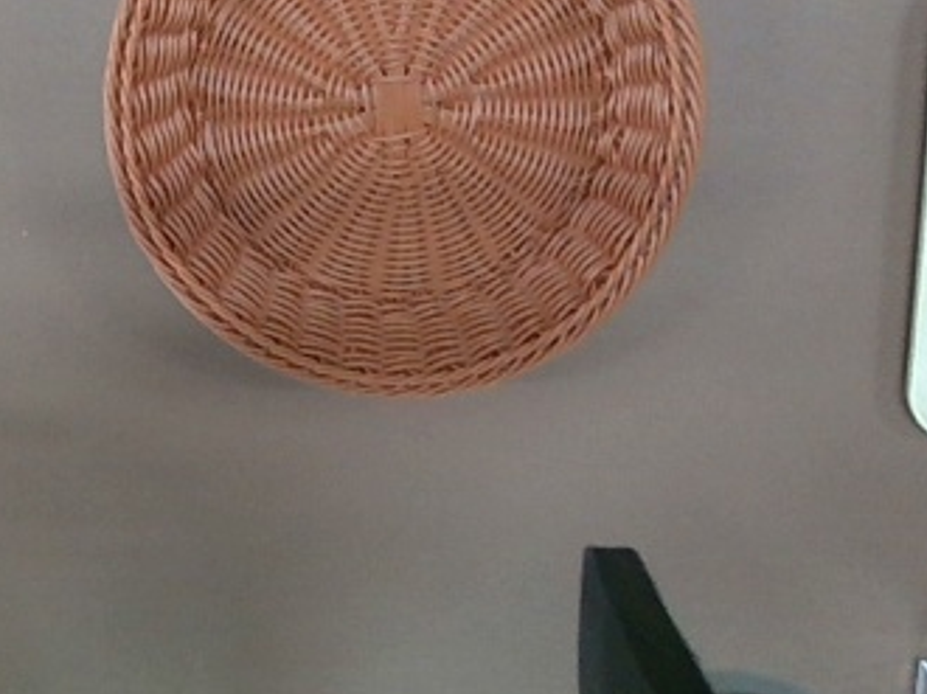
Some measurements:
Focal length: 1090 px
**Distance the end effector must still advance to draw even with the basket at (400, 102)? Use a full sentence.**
The fingertips would draw even with the basket at (400, 102) after a forward move of 42 centimeters.

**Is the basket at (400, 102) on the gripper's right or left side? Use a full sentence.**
Compared with the jaws, the basket at (400, 102) is off to the right.

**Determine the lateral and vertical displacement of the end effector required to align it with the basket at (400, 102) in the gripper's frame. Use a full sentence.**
To center the basket at (400, 102) on the tool axis, the gripper moves 4 centimeters right and 4 centimeters up.

